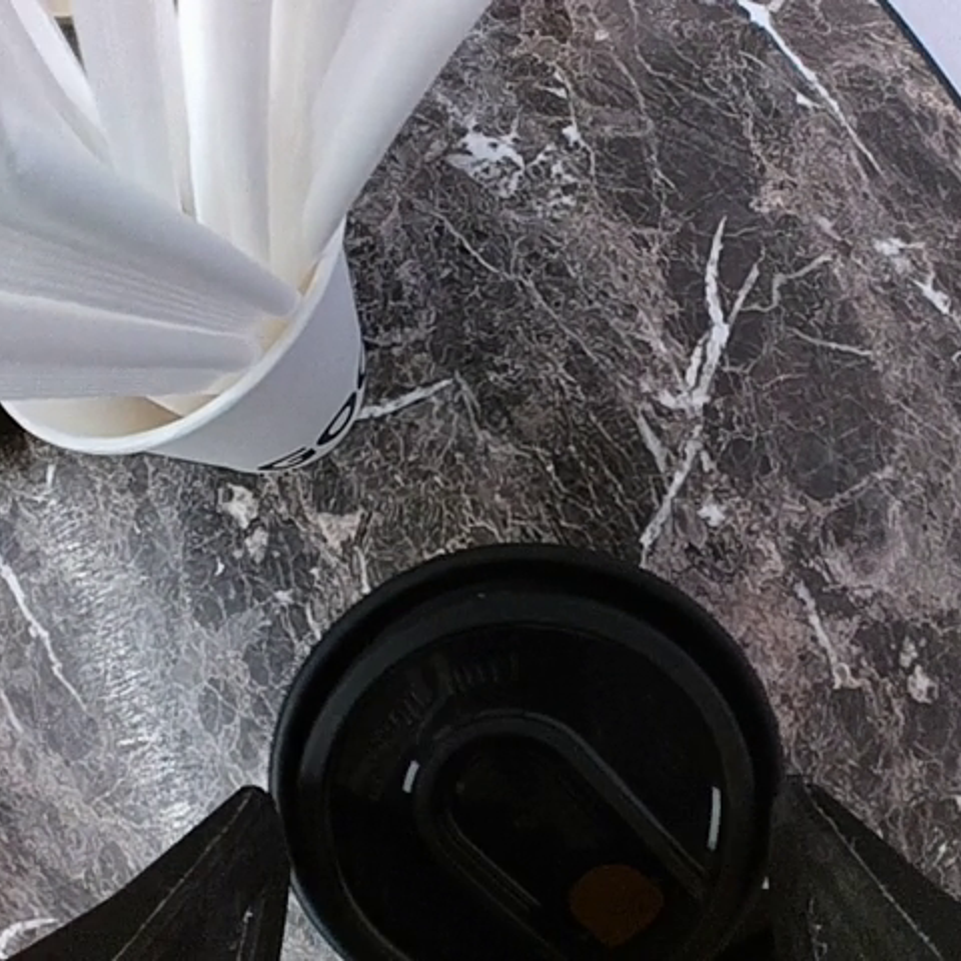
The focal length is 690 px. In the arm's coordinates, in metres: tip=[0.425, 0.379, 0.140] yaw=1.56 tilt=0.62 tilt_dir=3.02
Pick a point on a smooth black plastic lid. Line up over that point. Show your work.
Smooth black plastic lid: at (529, 761)
Where the gripper would land: (526, 821)
Error right in the image ≈ 0.001 m
Error up in the image ≈ 0.010 m
Image right, in the arm's axes = (cos(yaw), sin(yaw)) = (cos(1.56), sin(1.56)) = (0.011, 1.000)
Image up, in the arm's axes = (-sin(yaw), cos(yaw)) = (-1.000, 0.011)
Move = error right * image right + error up * image up = 0.001 * (0.011, 1.000) + 0.010 * (-1.000, 0.011) = (-0.010, 0.001) m
New position = tip + move = (0.425, 0.379) + (-0.010, 0.001) = (0.415, 0.380) m
Length of the move = sqrt((-0.010)^2 + 0.001^2) = 0.010 m
Already lined up (within 0.02 m)? 0.010 < 0.02, so yes
